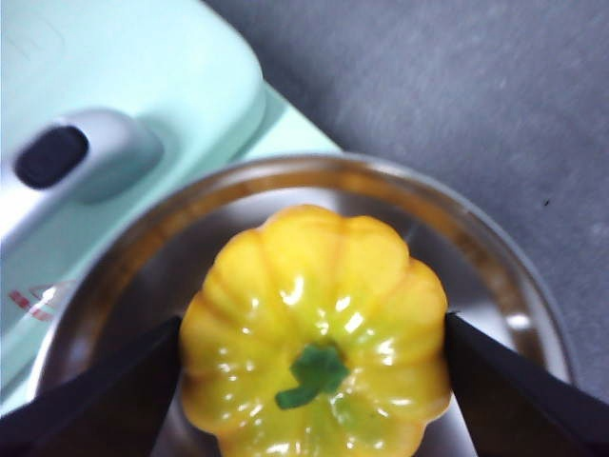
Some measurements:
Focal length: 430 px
How far left or right should I steer the arm to line up with the pumpkin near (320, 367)?
right by 0.1 cm
